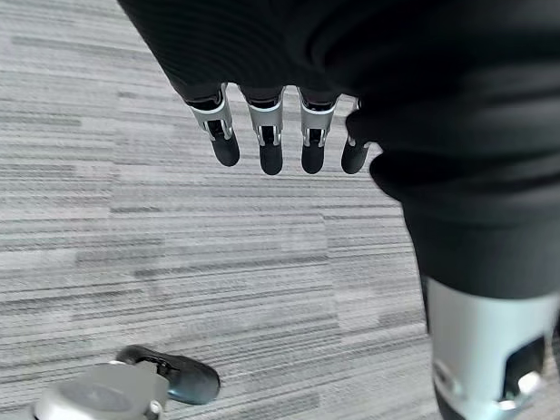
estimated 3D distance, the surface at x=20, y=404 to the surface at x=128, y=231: 30.6 cm
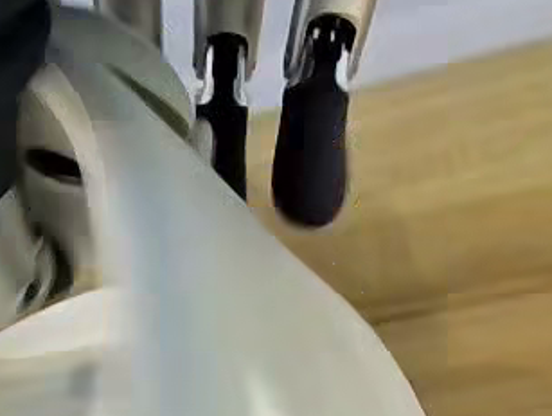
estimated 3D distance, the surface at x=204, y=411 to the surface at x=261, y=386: 0.9 cm
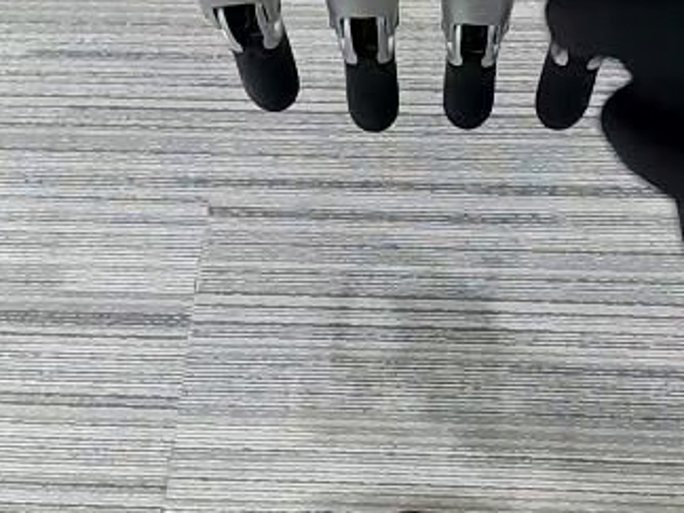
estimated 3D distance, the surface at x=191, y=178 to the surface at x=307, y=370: 19.8 cm
